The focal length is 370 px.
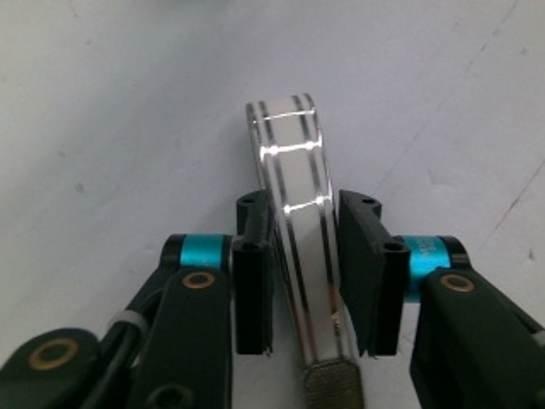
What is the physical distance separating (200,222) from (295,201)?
0.121 ft

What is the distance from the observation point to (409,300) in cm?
7.5

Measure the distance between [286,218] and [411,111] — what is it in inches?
2.34

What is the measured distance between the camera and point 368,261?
0.075 metres

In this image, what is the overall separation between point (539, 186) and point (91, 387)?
0.429 ft

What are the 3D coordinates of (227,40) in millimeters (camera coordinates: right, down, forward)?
(-14, -52, 117)

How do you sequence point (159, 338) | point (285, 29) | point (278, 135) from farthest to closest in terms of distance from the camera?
point (285, 29)
point (278, 135)
point (159, 338)

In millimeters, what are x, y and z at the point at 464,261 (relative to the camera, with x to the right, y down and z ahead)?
(39, 12, 76)

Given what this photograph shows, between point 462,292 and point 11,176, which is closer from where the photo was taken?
point 462,292

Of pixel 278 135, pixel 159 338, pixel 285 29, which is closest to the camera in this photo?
pixel 159 338

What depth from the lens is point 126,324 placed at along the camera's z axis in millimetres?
65

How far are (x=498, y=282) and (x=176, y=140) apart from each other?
108 mm

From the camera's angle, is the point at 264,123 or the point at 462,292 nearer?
the point at 462,292

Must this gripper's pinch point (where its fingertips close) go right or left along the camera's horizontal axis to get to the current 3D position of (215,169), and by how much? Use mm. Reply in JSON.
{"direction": "left", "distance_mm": 26}

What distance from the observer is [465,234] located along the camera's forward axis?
114 mm

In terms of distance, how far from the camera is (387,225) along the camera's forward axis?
0.114 meters

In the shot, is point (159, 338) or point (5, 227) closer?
point (159, 338)

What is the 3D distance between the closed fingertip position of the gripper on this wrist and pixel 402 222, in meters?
0.031

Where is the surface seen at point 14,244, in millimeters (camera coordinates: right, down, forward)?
(-78, 12, 110)

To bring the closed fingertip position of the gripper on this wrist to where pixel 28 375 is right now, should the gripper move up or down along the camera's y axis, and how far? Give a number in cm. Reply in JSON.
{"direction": "down", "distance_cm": 1.6}

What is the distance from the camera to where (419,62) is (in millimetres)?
118

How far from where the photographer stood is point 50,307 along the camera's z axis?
109 mm

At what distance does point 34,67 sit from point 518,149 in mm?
154

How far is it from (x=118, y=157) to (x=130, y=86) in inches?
0.90

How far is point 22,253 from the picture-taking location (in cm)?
11.0

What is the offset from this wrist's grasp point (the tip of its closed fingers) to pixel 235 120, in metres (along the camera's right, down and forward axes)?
(-0.020, -0.034, 0.001)

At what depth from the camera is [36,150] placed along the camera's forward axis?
4.41 inches
